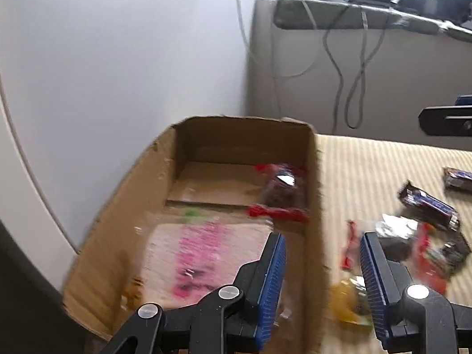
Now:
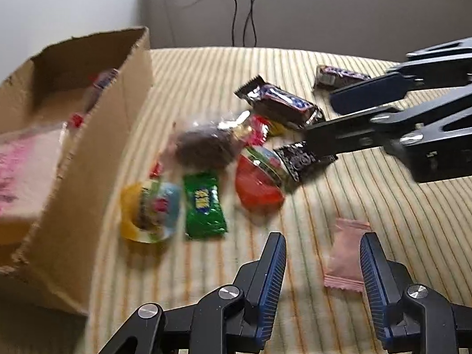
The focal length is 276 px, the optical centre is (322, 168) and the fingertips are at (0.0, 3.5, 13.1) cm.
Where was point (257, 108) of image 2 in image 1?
[414, 212]
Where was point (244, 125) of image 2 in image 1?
[417, 231]
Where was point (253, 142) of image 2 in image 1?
[424, 244]
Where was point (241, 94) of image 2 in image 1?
[400, 198]
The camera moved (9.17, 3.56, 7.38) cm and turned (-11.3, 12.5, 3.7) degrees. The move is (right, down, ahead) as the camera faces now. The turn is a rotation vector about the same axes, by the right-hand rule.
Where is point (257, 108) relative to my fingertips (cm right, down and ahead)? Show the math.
Match in image 1: (414, 212)
Lens distortion: too large to triangulate
Depth by eye ~ 23.2 cm
Right of the camera ~ -5.7 cm
Down from the camera ~ -5.2 cm
Offset = (right, down, depth) - fingertips = (-5.7, -5.2, 23.2) - (0.0, 3.5, 13.1) = (-5.7, -8.7, 10.1) cm
Between the fingers? no
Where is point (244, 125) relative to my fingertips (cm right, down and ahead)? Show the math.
Match in image 1: (417, 231)
Lens distortion: too large to triangulate
Depth by eye ~ 19.2 cm
Right of the camera ~ -5.6 cm
Down from the camera ~ -3.1 cm
Offset = (right, down, depth) - fingertips = (-5.6, -3.1, 19.2) - (0.0, 3.5, 13.1) = (-5.6, -6.6, 6.1) cm
Between the fingers? no
